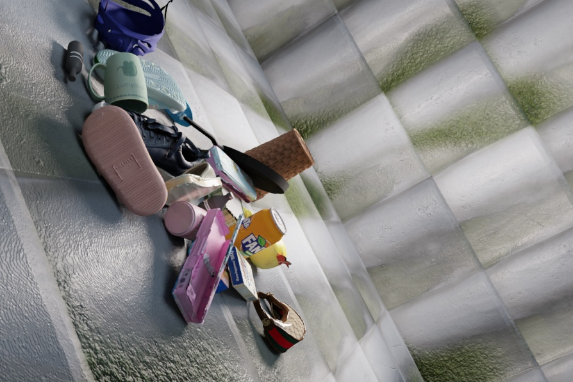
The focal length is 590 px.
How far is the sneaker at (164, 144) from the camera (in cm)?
112.1
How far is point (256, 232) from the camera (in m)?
1.26
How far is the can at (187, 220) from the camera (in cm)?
112.0
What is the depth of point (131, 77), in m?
1.22
